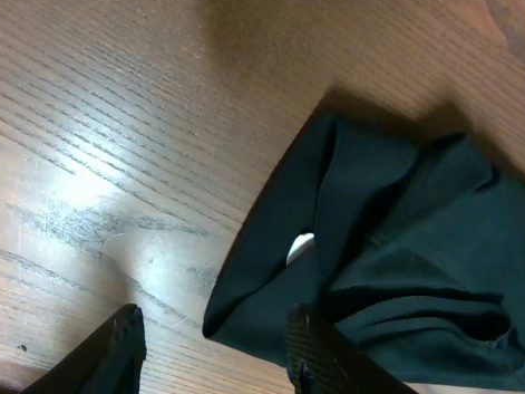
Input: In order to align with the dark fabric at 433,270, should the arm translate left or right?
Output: right
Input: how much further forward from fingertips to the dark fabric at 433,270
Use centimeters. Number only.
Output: 12.2
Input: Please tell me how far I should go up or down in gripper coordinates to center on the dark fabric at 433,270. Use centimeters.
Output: down: 7.9
